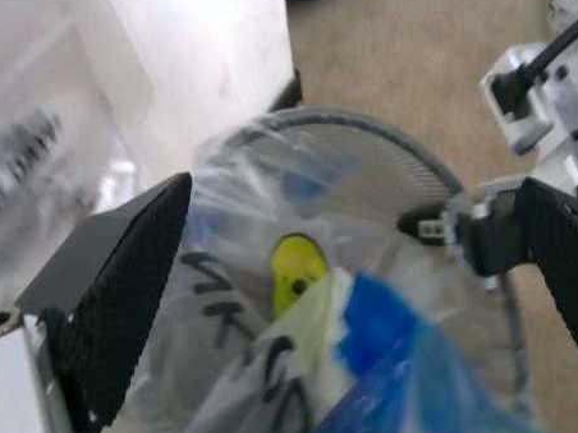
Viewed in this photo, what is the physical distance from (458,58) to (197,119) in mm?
543

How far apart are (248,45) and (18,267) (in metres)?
0.399

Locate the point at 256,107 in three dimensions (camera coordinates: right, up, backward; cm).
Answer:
(-5.5, 14.2, -72.5)

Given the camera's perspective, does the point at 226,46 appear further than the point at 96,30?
Yes

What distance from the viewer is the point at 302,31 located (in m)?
0.959

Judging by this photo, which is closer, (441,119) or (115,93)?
(115,93)

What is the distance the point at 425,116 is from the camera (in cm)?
76.5

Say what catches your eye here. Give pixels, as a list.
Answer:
- bag (294, 390)

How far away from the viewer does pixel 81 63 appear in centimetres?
42.2

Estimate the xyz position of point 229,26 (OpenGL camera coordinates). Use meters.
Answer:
(-0.086, 0.210, -0.609)

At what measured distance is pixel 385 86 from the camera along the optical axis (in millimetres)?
822

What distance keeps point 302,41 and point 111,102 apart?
565 millimetres

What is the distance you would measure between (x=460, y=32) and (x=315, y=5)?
1.148 feet

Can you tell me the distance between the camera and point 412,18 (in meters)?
0.907

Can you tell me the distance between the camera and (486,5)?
881mm

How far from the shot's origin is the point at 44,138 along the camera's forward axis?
0.411 meters

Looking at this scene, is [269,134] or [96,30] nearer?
[269,134]

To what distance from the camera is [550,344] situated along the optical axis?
0.527m
